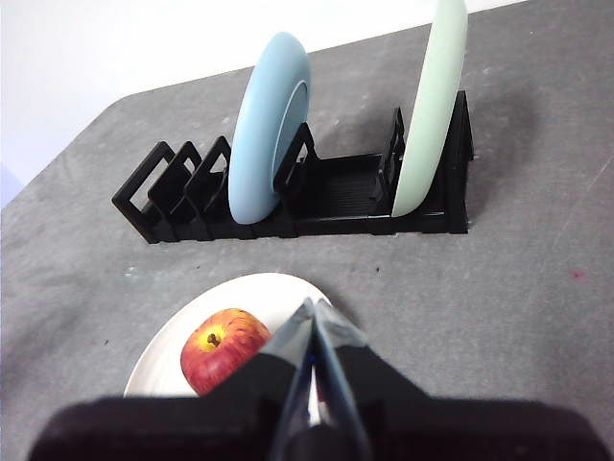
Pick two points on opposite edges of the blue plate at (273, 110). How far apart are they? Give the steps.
Actual size ≈ 18.1 cm
Edge pixels: (237, 221), (297, 41)
Apparent size = √((297 - 237)² + (221 - 41)²) = 190 px
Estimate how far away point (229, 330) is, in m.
0.32
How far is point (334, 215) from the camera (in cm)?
47.3
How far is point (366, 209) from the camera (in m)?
0.46
